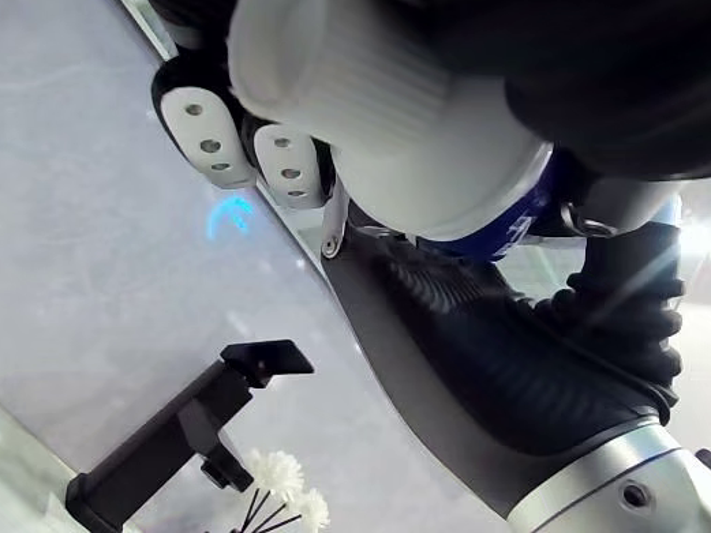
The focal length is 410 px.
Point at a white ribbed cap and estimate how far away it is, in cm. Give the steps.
Position in the image: (324, 63)
Endpoints: (237, 5), (436, 121)
Size in the image = √((436 − 237)² + (121 − 5)²) = 230 px
Real size ≈ 3.5 cm
Depth = focal length × real size ÷ size in the image = 410 × 3.5 ÷ 230 = 6.2 cm
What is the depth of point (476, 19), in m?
0.06
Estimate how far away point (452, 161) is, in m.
0.08
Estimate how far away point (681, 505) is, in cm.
9.1
